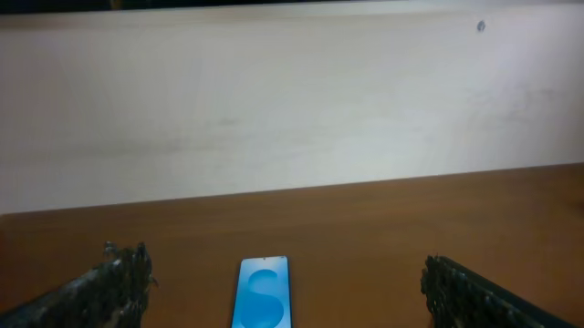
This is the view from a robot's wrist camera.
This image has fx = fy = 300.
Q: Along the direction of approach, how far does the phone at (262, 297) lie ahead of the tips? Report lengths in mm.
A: 213
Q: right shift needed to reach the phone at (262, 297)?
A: no
